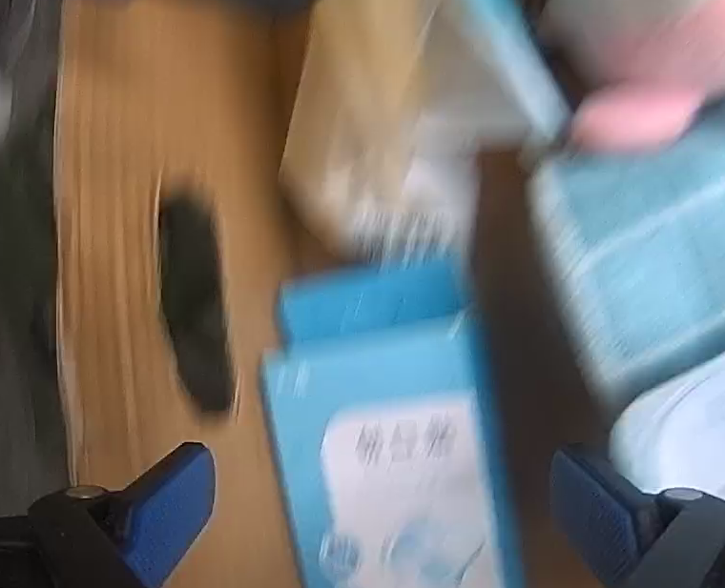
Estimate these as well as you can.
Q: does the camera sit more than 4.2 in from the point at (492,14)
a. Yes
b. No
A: a
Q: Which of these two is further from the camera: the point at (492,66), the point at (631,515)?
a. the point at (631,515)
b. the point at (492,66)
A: b
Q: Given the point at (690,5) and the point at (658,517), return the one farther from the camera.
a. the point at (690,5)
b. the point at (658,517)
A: a
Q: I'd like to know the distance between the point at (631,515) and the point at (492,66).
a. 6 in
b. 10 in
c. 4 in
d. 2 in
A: a
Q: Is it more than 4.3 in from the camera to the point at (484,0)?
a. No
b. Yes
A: b
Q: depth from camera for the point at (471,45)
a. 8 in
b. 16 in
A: a
